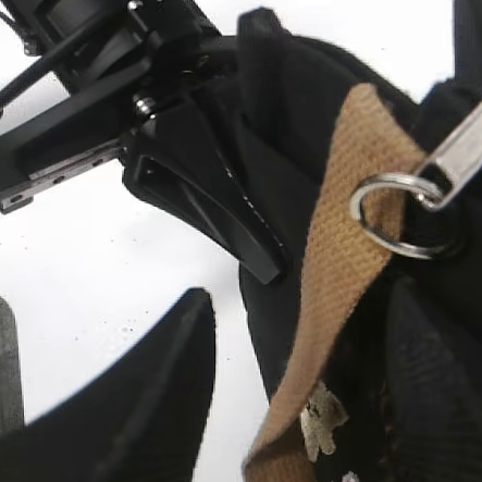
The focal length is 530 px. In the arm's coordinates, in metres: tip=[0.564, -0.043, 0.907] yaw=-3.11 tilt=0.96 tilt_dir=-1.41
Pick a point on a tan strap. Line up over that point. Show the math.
Tan strap: at (337, 250)
Where the gripper would land: (338, 398)
Gap right in the picture: about 0.007 m
Gap up in the picture: about 0.028 m
Picture right, in the arm's axes = (cos(yaw), sin(yaw)) = (cos(-3.11), sin(-3.11)) = (-1.000, -0.032)
Picture up, in the arm's axes = (-sin(yaw), cos(yaw)) = (0.032, -1.000)
Move = gap right * picture right + gap up * picture up = 0.007 * (-1.000, -0.032) + 0.028 * (0.032, -1.000) = (-0.006, -0.028) m
New position = tip + move = (0.564, -0.043) + (-0.006, -0.028) = (0.558, -0.071) m
Distance to move = sqrt((-0.006)^2 + (-0.028)^2) = 0.029 m
Lined up to begin with (within 0.02 m)? 0.029 >= 0.02, so no
